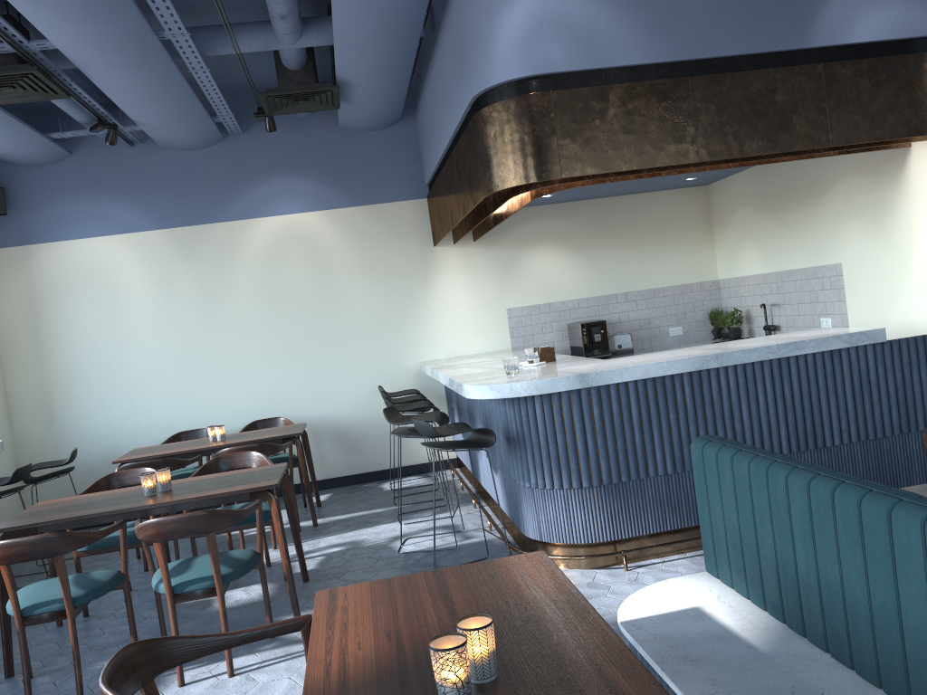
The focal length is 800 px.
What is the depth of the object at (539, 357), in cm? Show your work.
Opposite edges: (526, 357), (555, 354)
Actual span ≈ 20.2 cm
Span in the image = √((555 - 526)² + (357 - 354)²) = 29 px
Depth = focal length · actual span / span in the image = 800 · 20.2 / 29 = 557.2 cm
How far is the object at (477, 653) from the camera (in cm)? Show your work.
Opposite edges: (472, 615), (489, 682)
Actual span ≈ 14.4 cm
Span in the image = √((489 - 472)² + (682 - 615)²) = 69 px
Depth = focal length · actual span / span in the image = 800 · 14.4 / 69 = 167.0 cm
